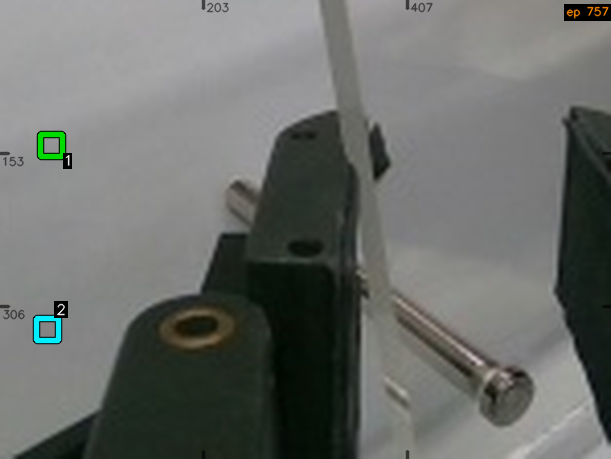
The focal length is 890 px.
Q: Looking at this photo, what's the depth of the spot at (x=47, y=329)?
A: Maybe 14.8 centimetres.
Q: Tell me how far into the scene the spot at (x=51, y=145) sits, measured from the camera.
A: Approximately 16.5 centimetres.
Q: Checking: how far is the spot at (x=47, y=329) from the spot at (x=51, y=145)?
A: Somewhere around 3.6 centimetres.
